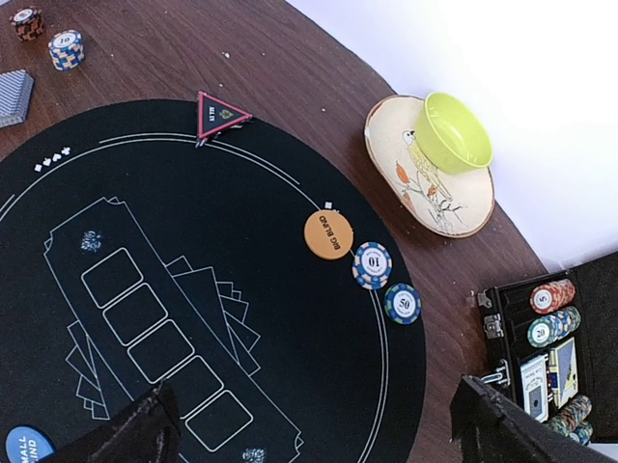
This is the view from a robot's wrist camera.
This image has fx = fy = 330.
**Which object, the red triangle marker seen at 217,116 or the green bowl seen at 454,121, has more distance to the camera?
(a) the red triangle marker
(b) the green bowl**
(b)

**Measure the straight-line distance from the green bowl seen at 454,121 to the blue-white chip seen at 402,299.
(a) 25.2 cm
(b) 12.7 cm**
(a)

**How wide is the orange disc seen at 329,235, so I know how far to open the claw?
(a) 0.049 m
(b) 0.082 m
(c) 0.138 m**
(a)

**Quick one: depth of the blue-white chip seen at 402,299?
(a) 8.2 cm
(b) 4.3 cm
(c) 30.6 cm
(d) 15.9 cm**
(c)

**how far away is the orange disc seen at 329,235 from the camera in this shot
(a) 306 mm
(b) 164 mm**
(a)

